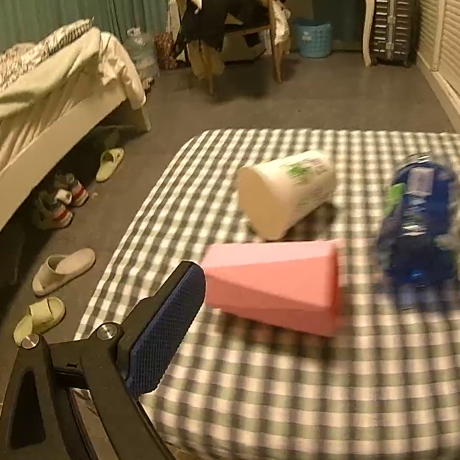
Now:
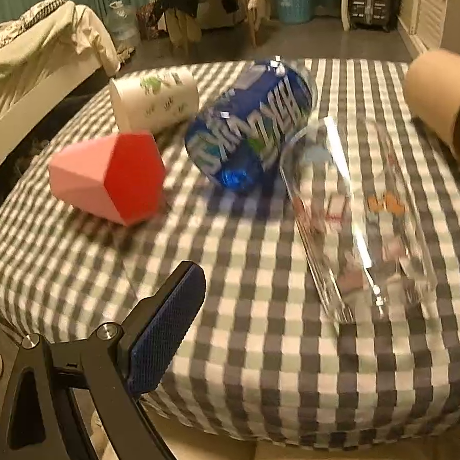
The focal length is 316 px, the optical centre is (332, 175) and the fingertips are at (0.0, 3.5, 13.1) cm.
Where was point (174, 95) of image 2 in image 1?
[323, 183]
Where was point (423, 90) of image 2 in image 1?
out of view
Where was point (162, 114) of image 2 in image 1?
[311, 204]
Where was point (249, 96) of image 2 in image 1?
[436, 205]
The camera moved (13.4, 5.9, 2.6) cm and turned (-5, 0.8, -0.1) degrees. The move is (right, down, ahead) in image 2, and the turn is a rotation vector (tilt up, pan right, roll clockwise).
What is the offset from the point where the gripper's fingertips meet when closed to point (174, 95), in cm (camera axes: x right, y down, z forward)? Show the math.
Match in image 1: (323, 183)
Lens distortion: too large to triangulate
Depth by eye ≈ 26.5 cm
Right of the camera ≈ -14.9 cm
Down from the camera ≈ -7.6 cm
Offset = (right, down, depth) - fingertips = (-14.9, -7.6, 26.5) - (0.0, 3.5, 13.1) = (-14.9, -11.1, 13.4) cm
If I closed now, would that point be between the fingertips? no
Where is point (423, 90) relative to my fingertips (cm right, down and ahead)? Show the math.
Match in image 1: out of view, so can't triangulate
Depth by eye ≈ 26.0 cm
Right of the camera ≈ 7.9 cm
Down from the camera ≈ -7.4 cm
Offset = (right, down, depth) - fingertips = (7.9, -7.4, 26.0) - (0.0, 3.5, 13.1) = (7.9, -10.9, 12.9) cm
If I closed now, would that point be between the fingertips? no
